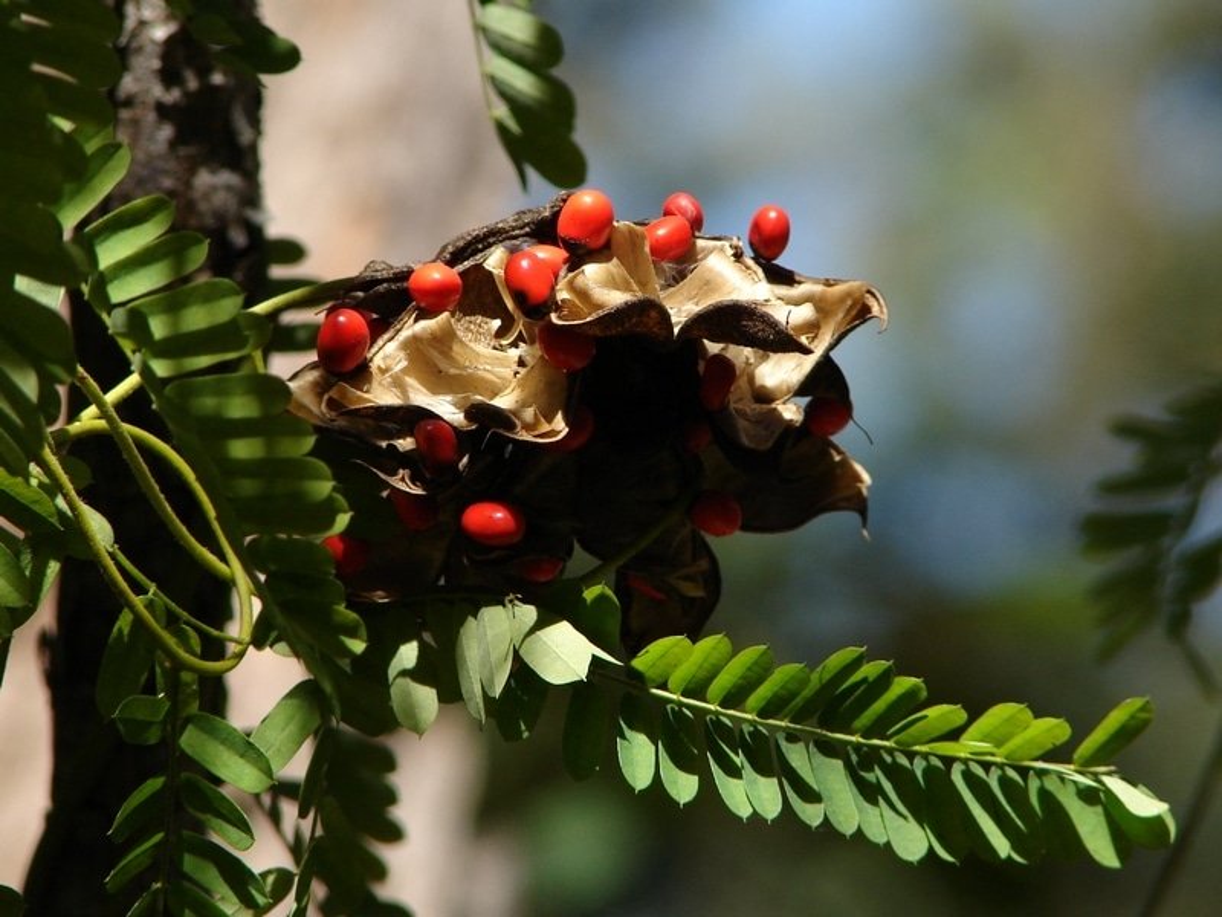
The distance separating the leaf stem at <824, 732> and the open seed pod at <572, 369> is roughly 52 mm.
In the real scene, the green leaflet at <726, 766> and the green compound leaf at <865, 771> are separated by 16 mm, point to point.
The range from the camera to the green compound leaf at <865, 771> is 259 mm.
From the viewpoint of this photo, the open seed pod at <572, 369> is 244 mm away.
